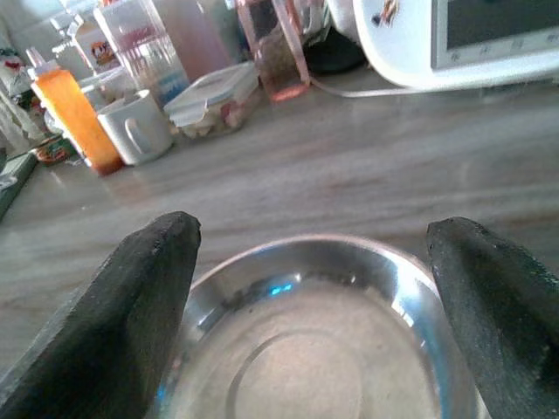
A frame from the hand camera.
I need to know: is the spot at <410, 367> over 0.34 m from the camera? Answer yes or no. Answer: no
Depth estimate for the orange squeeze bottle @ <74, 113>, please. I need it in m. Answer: 0.498
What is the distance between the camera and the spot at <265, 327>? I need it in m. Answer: 0.206
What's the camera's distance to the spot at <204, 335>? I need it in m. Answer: 0.216
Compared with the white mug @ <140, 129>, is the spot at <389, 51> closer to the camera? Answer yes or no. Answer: yes
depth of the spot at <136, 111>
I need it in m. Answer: 0.488
